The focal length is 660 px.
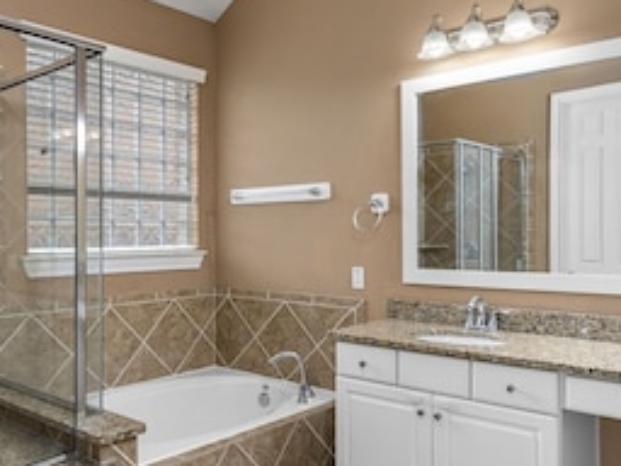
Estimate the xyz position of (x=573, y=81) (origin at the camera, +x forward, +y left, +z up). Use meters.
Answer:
(2.64, -0.98, 0.57)

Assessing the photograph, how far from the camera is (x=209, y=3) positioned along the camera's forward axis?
3.62 m

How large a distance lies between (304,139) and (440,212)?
0.84 meters

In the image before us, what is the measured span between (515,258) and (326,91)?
4.11 feet

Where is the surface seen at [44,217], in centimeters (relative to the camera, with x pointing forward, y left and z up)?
(214, 90, 5)

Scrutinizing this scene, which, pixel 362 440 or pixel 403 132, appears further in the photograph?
pixel 403 132

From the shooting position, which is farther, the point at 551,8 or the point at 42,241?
the point at 551,8

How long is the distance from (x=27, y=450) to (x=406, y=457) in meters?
1.33

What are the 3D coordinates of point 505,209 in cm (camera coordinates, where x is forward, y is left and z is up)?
(280, -77, 9)

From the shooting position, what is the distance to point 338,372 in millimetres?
2666

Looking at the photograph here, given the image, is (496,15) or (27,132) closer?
(27,132)

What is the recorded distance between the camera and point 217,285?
3.79 meters

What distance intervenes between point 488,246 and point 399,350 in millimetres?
653

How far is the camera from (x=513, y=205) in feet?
9.15

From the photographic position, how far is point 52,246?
216 centimetres

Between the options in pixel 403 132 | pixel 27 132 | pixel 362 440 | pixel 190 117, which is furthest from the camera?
pixel 190 117

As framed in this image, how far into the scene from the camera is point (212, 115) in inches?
149

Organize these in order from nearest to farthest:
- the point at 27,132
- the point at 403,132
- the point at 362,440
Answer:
the point at 27,132
the point at 362,440
the point at 403,132

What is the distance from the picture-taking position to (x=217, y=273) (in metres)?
3.78

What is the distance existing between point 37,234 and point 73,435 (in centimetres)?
69

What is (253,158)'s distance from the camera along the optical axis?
3633 millimetres

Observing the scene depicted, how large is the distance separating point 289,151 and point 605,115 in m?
1.49

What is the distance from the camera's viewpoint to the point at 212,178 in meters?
3.77
